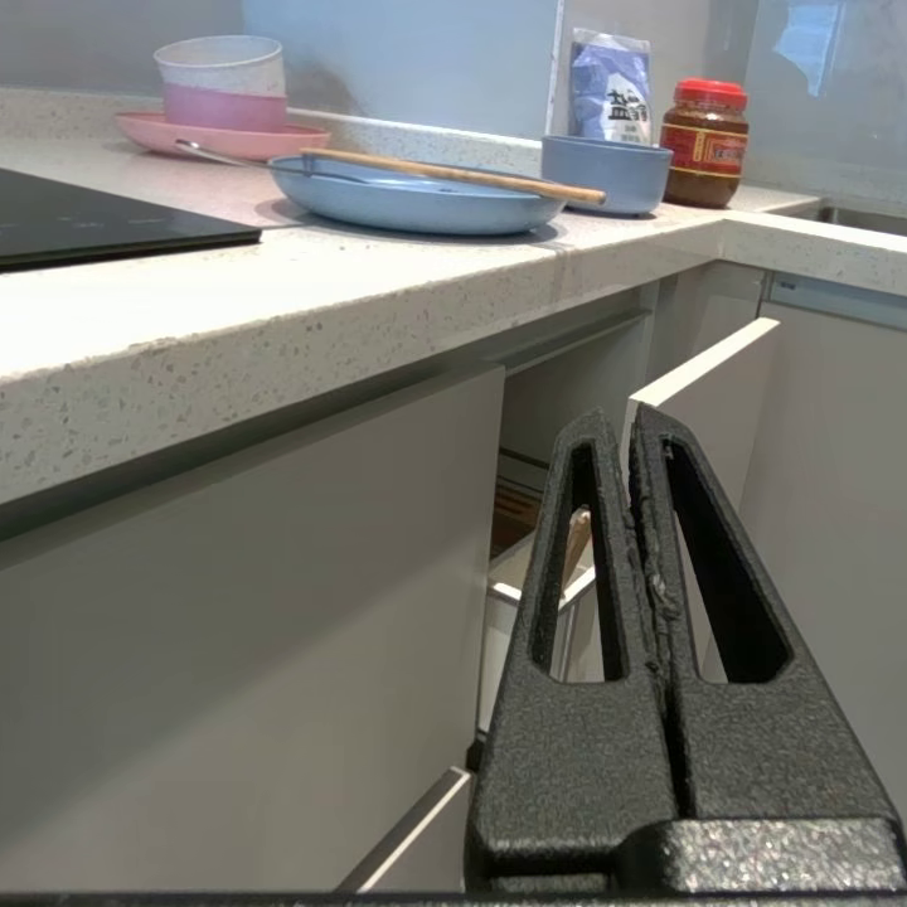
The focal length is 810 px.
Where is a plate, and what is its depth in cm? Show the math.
Location: (406, 203)
Endpoints: (276, 180), (539, 225)
Span in pixels = √((539 − 276)² + (225 − 180)²) = 267 px
Physical span ≈ 16.0 cm
Distance = focal length × physical span ÷ span in pixels = 810 × 16.0 ÷ 267 = 48.5 cm
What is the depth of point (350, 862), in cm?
53.0
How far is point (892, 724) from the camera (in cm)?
87.4
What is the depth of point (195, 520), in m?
0.337
